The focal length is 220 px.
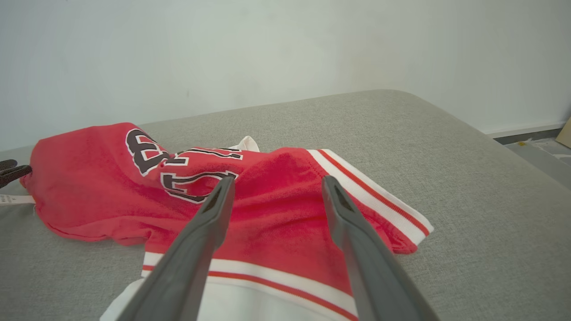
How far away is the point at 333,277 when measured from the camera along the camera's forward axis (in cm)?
14.1

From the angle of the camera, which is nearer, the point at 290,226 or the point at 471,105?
the point at 290,226

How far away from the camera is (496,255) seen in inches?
6.23

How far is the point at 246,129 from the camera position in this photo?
0.331 m

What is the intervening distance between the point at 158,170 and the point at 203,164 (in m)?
0.039

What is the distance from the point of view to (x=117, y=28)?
47.4cm

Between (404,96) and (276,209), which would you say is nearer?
(276,209)

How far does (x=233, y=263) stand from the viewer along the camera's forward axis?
0.163m

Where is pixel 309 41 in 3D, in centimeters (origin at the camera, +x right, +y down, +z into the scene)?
(5.6, -33.2, 52.9)

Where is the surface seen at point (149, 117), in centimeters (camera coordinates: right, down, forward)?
(-37.9, -16.7, 59.5)

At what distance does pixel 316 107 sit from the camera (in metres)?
0.386

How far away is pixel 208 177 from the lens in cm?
17.2

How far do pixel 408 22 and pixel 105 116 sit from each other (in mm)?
824

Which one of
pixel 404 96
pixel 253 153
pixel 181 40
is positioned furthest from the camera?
pixel 181 40

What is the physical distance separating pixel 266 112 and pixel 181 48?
31.5cm

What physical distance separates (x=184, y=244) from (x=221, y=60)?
1.879 ft

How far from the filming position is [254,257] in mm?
160

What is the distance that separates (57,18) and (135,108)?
0.240 metres

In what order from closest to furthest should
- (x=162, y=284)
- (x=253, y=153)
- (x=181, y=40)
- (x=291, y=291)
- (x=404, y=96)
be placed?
(x=162, y=284) → (x=291, y=291) → (x=253, y=153) → (x=404, y=96) → (x=181, y=40)

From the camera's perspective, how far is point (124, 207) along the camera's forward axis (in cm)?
19.0

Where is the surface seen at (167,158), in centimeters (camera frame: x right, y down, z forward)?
(-10.2, -1.6, 18.5)

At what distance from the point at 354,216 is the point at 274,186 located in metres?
0.094

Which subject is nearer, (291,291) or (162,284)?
(162,284)
